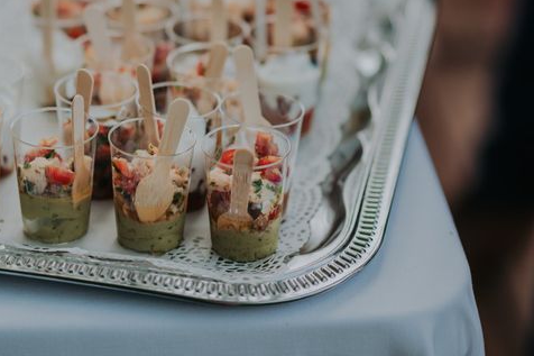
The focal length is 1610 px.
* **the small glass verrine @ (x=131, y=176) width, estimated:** 4.6 cm
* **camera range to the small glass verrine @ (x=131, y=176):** 97.1 cm
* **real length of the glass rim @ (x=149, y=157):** 5.6 cm
